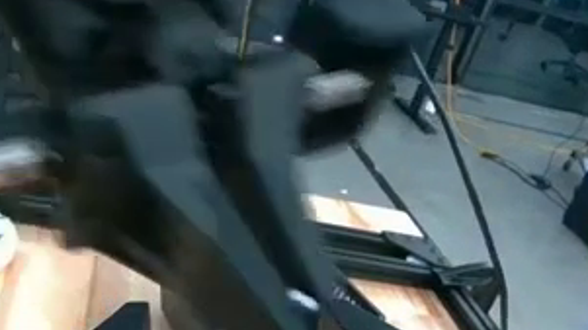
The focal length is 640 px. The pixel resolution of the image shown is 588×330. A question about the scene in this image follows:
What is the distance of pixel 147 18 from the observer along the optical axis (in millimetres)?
181

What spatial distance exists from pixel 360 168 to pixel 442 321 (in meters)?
2.961

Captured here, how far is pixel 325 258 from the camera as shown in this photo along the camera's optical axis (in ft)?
0.541

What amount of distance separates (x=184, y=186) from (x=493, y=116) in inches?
211.71

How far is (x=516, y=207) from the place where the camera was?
364.4 cm

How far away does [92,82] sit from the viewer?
17.7cm

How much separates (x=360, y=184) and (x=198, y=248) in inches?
126.17

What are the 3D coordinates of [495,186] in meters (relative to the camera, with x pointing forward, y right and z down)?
(3.897, 1.138, 0.135)

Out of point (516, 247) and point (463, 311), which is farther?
point (516, 247)

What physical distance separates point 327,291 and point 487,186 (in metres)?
3.857

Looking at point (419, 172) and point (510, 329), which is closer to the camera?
point (510, 329)

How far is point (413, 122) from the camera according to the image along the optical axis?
470.7cm

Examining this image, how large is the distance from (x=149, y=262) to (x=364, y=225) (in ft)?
1.924

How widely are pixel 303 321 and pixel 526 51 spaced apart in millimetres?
5636

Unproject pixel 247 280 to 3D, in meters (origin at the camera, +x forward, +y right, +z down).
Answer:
(0.152, -0.011, 0.028)

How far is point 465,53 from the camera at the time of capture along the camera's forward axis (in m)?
5.302

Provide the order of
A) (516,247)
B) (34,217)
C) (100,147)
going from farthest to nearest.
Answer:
(516,247) > (34,217) > (100,147)

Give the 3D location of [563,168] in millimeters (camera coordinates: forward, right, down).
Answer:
(4477, 1727, 41)

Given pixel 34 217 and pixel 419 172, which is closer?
pixel 34 217

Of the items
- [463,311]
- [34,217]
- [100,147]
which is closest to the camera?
[100,147]

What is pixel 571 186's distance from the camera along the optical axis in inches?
164.50

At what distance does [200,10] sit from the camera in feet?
0.628

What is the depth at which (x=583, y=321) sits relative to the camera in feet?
8.657
